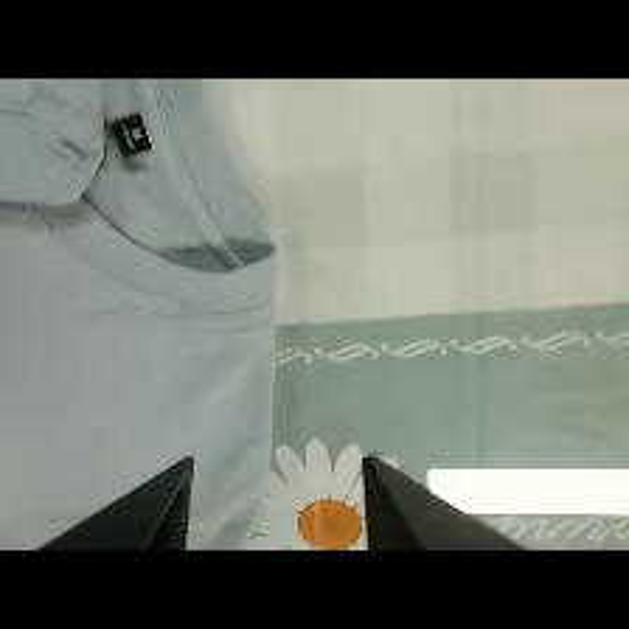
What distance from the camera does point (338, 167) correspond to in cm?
31.8

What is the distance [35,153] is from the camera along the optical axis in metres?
0.325

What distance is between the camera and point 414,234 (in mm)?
329

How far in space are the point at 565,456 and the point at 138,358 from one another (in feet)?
0.828

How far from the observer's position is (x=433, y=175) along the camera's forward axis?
0.316 m

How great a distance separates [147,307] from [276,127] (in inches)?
4.68

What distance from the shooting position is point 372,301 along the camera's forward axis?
0.345 m

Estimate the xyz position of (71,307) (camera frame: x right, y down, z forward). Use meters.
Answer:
(-0.112, -0.024, 0.360)

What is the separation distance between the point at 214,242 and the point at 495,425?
189 mm

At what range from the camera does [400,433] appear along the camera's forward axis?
0.375m

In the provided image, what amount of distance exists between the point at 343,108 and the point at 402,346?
0.421 feet

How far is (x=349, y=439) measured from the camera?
0.379 m

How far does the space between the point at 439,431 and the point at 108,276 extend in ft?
0.678

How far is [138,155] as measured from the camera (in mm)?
323

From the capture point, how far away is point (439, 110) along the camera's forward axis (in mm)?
304

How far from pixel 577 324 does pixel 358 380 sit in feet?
0.390

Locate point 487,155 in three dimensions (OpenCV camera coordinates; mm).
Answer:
(103, -94, 311)

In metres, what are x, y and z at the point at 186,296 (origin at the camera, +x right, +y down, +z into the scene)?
(-0.047, -0.029, 0.352)
